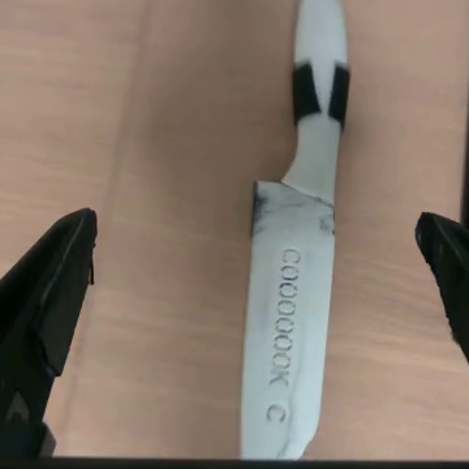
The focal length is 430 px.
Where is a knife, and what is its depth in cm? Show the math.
Position in the image: (292, 245)
Endpoints: (253, 226), (334, 232)
Size in pixels = √((334 − 253)² + (232 − 226)²) = 81 px
True size ≈ 4.7 cm
Distance from the camera = focal length × true size / size in pixels = 430 × 4.7 / 81 = 25.0 cm
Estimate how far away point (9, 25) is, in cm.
28.3
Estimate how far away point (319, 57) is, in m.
0.26
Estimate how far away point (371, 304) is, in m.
0.25
